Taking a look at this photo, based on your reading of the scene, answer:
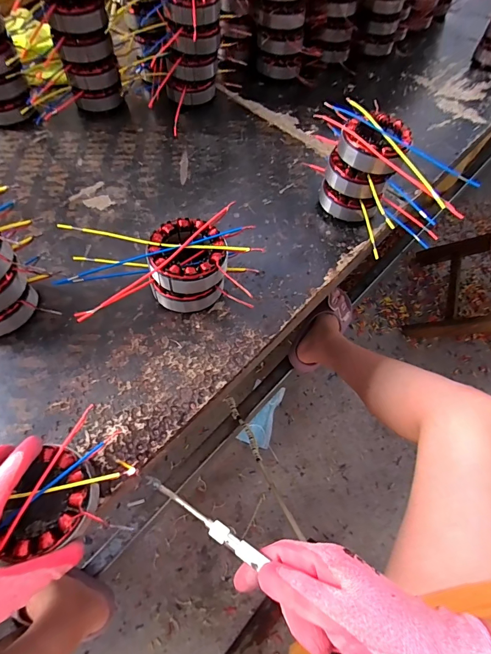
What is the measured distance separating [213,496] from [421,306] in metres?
0.839

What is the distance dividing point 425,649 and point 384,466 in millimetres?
737

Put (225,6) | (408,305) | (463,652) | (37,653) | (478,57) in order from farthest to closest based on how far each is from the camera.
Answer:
(408,305), (478,57), (225,6), (37,653), (463,652)

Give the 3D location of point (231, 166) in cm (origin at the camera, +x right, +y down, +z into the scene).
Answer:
(-2.2, -25.7, 56.3)

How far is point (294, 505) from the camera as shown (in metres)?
0.826

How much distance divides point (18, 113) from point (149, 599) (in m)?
0.944

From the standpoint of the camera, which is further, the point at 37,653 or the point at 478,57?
the point at 478,57

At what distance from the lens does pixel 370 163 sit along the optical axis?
17.62 inches

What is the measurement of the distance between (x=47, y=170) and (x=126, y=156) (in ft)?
0.393

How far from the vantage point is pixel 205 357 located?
1.312 feet

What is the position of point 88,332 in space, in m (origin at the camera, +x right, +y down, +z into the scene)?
(-0.183, 0.007, 0.410)

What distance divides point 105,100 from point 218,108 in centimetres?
19.4

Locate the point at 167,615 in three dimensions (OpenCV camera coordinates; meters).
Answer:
(-0.161, 0.593, 0.723)

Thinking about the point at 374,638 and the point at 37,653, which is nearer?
the point at 374,638

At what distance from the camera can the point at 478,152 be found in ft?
3.864

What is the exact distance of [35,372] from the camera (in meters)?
0.380

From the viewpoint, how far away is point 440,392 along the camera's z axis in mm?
476

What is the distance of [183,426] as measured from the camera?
363 mm

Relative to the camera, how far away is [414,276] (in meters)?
1.164

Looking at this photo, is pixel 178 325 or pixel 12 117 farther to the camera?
pixel 12 117

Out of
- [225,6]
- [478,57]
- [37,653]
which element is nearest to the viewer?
[37,653]

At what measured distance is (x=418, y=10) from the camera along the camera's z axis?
781 mm

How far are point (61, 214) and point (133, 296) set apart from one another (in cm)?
18.4
